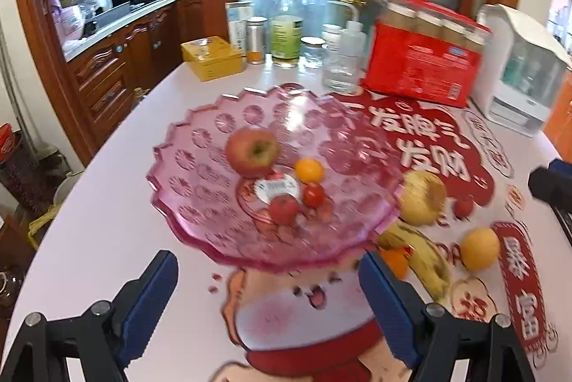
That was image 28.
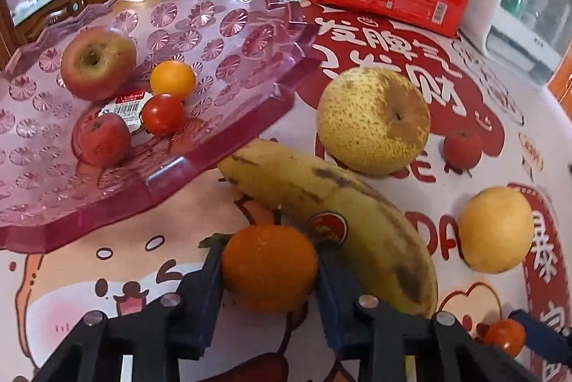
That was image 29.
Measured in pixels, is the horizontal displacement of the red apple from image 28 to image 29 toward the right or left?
left
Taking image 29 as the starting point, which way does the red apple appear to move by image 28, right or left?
right
